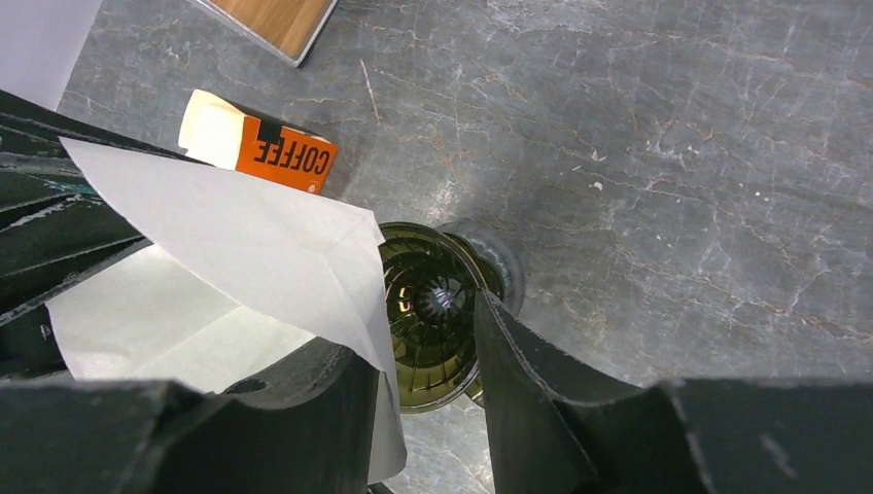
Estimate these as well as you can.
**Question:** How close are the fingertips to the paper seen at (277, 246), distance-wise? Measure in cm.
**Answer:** 5.2

